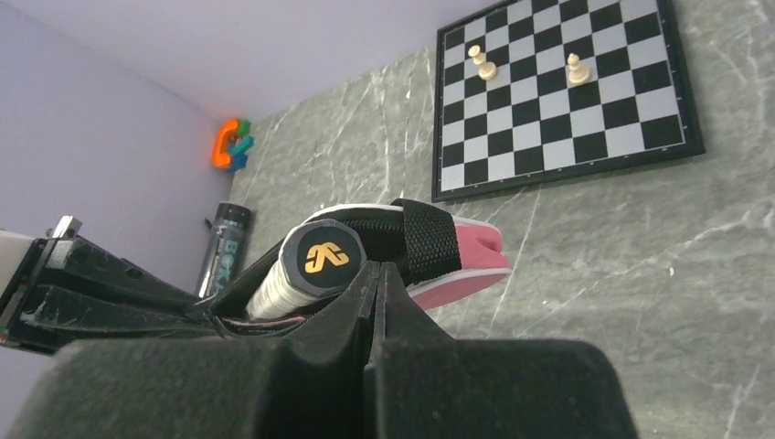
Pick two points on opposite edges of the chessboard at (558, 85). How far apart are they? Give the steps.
Real span ≈ 31.6 cm
Edges: (435, 108), (685, 63)
Span in the image = √((685 - 435)² + (108 - 63)²) = 254 px
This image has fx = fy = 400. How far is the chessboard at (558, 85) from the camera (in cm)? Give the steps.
Depth = focal length × real span / span in the image = 400 × 31.6 / 254 = 49.8 cm
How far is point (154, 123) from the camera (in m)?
0.870
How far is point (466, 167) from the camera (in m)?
0.553
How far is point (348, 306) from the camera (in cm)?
9.6
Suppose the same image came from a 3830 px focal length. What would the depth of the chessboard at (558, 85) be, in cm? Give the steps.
Depth = focal length × real span / span in the image = 3830 × 31.6 / 254 = 476.5 cm
